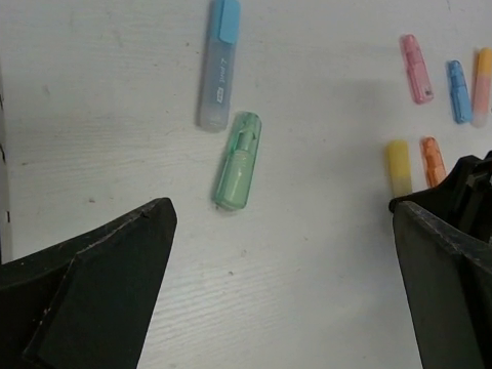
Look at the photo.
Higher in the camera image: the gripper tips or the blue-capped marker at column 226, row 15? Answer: The blue-capped marker at column 226, row 15 is higher in the camera image.
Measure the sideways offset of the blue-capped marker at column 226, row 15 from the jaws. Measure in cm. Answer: Maybe 5.6 centimeters to the left.
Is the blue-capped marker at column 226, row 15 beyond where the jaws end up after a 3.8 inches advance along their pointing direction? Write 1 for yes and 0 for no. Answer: 1
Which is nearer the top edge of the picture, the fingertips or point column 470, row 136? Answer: Point column 470, row 136 is closer to the top edge than the fingertips.
